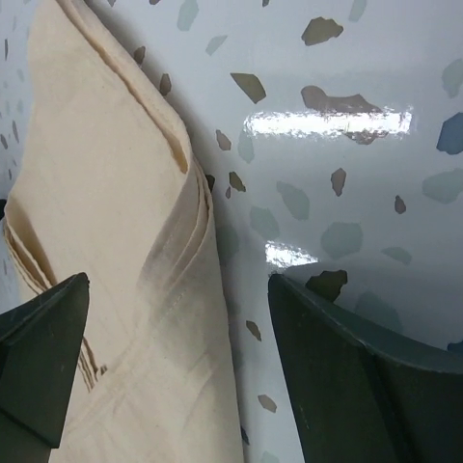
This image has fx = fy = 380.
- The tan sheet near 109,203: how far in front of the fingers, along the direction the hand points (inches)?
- Roughly 3.1 inches ahead of the tips.
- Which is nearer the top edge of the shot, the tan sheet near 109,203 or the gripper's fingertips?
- The tan sheet near 109,203 is closer to the top edge than the gripper's fingertips.
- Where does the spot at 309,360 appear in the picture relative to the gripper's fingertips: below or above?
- The spot at 309,360 appears below the gripper's fingertips in the picture.
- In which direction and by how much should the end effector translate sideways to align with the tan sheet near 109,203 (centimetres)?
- Best guess: 4.2 centimetres left.
